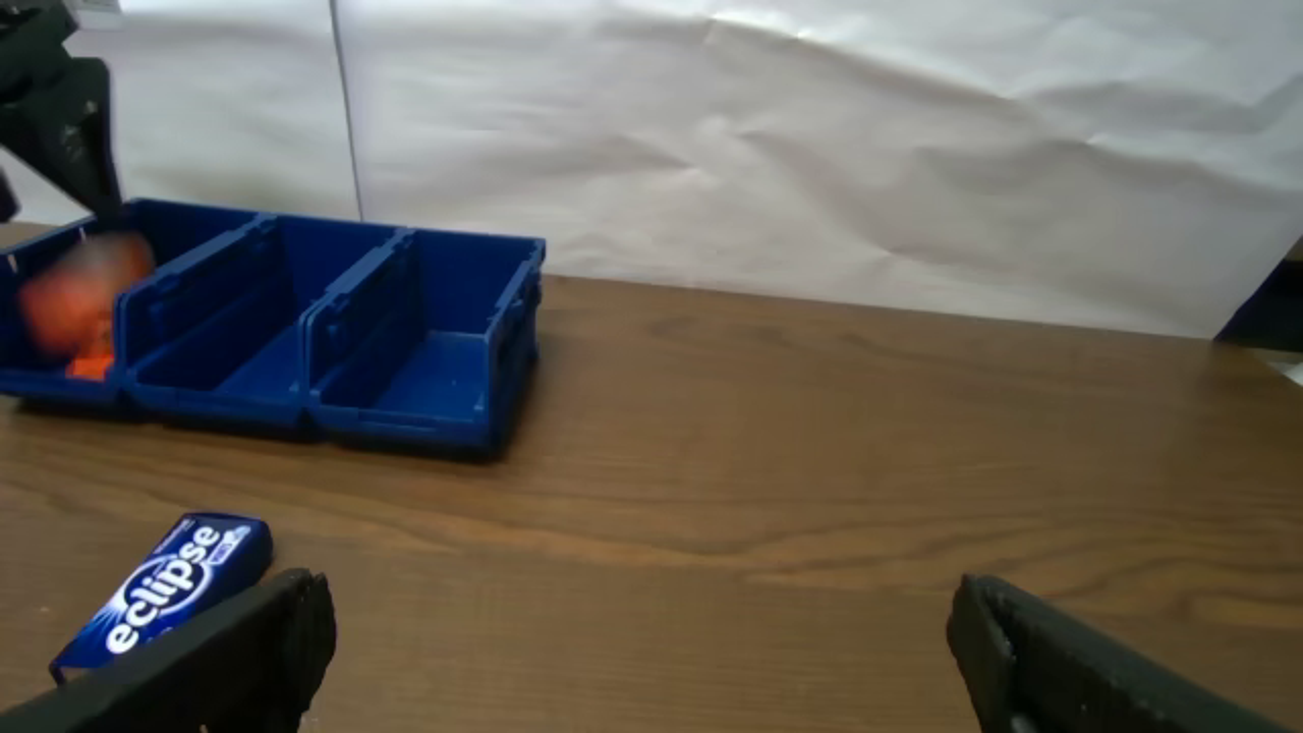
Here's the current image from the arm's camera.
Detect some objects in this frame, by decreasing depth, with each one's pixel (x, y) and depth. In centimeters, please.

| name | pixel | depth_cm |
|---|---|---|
| blue plastic bin | [432, 339] | 48.7 |
| blue plastic bin | [216, 334] | 40.7 |
| orange object | [66, 308] | 38.2 |
| blue eclipse gum pack | [208, 558] | 27.3 |

